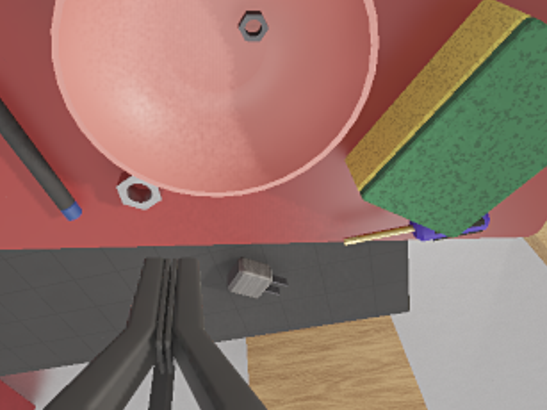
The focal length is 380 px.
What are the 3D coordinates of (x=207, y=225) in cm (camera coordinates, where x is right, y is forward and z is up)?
(-4.9, 28.0, -1.4)

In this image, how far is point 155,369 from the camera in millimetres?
1823

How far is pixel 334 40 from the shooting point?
0.581 ft

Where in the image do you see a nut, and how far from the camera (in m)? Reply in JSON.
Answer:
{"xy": [138, 193], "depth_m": 0.246}

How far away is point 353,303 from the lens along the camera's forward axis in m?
0.366

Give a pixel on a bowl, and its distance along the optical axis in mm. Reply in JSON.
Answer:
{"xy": [189, 52], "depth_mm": 187}

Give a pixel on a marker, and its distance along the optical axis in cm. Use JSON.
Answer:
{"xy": [22, 145], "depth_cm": 20.4}

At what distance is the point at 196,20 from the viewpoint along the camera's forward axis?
176mm

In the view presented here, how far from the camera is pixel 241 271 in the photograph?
29.7 cm

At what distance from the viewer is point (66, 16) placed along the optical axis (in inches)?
5.34

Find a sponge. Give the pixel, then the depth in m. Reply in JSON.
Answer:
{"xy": [483, 120], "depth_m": 0.198}

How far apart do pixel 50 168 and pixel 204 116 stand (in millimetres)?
106

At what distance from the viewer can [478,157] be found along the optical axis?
8.40 inches

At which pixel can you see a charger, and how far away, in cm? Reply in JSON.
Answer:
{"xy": [253, 278], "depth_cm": 30.0}

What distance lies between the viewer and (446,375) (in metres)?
2.156

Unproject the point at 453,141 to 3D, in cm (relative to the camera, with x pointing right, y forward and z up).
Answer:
(8.8, 20.4, 3.3)
